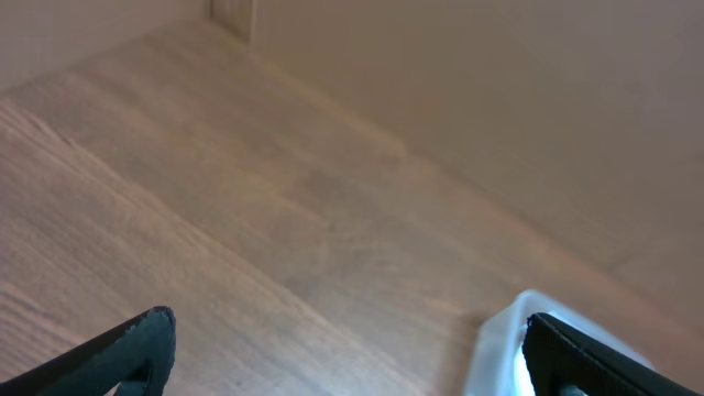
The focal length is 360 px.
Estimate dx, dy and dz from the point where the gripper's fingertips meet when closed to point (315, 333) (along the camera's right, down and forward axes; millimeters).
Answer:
(-45, 129, 335)

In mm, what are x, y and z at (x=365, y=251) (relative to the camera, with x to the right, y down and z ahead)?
(18, 76, 520)

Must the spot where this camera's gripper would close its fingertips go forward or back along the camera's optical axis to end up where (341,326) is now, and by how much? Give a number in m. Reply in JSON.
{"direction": "forward", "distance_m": 0.350}

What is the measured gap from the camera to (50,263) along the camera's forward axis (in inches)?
15.11

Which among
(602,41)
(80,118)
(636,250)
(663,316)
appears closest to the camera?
(602,41)

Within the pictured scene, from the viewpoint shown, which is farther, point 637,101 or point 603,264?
point 603,264

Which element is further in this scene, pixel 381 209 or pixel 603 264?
pixel 603 264

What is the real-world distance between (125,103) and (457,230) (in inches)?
21.99

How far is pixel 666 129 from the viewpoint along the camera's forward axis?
0.47 metres

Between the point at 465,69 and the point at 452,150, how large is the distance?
148 millimetres

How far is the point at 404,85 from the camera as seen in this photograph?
60.8 cm

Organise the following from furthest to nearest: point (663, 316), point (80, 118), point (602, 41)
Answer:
point (663, 316), point (80, 118), point (602, 41)

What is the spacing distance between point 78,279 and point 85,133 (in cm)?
21.7

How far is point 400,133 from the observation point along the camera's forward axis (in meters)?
0.67

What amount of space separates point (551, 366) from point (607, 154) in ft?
1.84

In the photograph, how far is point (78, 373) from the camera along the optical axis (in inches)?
2.47

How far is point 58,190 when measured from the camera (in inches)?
16.98

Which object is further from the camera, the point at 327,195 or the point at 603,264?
the point at 603,264

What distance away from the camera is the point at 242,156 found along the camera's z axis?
54.8 centimetres

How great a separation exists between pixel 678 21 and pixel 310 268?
52.1cm

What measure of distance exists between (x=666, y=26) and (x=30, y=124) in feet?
2.61

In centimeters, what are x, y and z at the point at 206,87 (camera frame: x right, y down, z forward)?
(-25.1, -19.1, 60.8)

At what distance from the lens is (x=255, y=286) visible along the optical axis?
440 mm

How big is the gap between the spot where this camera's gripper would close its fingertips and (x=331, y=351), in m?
0.36

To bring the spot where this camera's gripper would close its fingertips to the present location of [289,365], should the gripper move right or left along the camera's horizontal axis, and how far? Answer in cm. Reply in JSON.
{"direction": "left", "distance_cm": 7.1}

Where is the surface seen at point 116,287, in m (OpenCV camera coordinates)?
(-0.262, 0.098, 0.391)

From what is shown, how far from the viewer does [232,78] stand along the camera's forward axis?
0.64m
